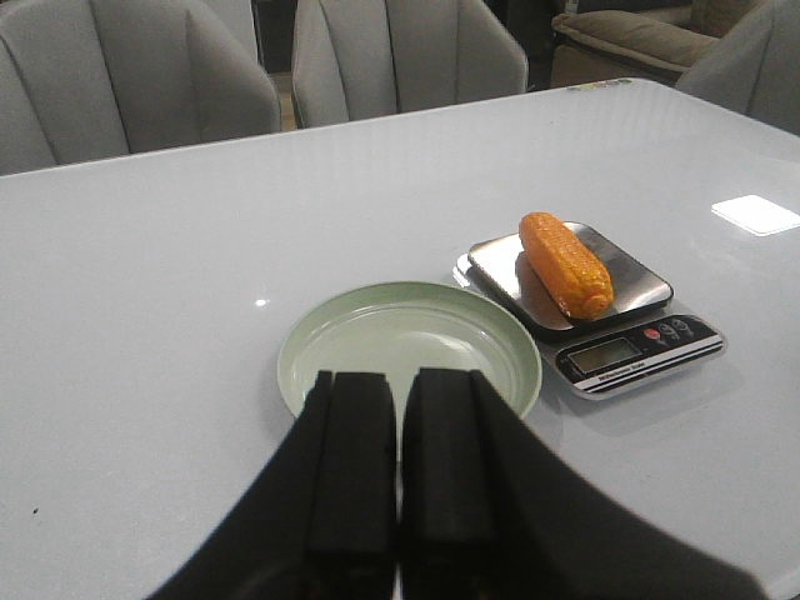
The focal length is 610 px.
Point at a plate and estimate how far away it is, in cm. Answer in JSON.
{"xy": [398, 328], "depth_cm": 52.4}
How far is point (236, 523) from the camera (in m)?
0.072
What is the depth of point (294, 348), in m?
0.487
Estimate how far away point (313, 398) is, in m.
0.104
